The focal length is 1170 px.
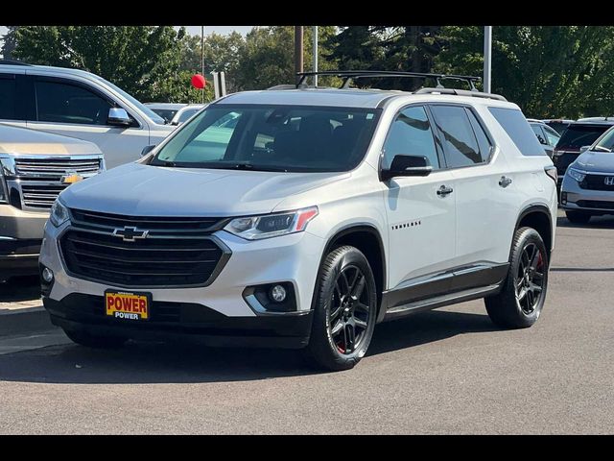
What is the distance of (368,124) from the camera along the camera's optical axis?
8414 millimetres

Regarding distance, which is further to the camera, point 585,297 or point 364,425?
point 585,297

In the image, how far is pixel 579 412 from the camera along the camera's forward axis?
6.73 metres

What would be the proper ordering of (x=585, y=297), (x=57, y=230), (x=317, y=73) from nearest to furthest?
(x=57, y=230) < (x=317, y=73) < (x=585, y=297)

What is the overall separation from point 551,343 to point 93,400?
3.92m

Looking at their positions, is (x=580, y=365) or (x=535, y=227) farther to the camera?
(x=535, y=227)

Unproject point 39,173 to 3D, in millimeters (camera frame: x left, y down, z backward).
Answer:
(2356, -503, -10289)

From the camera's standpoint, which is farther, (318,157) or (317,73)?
(317,73)

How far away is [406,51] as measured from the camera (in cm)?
5925

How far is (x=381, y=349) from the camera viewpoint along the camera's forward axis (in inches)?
341

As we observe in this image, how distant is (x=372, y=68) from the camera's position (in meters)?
59.7

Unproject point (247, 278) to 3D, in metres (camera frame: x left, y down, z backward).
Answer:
(0.36, 0.29, -7.15)

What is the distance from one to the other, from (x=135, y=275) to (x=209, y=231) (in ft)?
1.88

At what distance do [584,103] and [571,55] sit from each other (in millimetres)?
3165

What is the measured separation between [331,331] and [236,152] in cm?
166

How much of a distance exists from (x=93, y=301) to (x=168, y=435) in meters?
1.78

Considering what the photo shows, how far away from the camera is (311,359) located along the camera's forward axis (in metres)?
7.56

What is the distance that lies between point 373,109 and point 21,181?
11.1ft

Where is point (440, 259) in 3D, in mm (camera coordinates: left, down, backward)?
(-992, 217, -8648)

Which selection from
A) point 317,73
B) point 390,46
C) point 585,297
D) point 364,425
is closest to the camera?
point 364,425

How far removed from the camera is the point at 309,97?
28.9 feet

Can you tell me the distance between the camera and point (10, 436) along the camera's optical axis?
19.1ft

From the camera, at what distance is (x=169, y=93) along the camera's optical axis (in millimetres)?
47312
